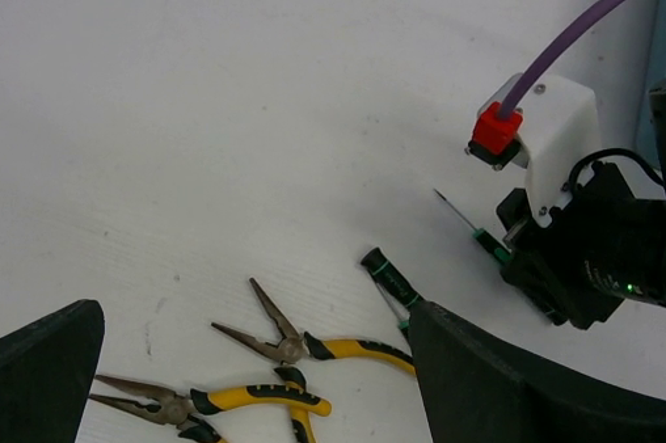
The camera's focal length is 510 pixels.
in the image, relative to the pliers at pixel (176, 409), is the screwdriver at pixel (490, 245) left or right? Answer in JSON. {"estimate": "right"}
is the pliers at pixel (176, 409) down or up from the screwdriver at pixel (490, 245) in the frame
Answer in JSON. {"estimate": "down"}
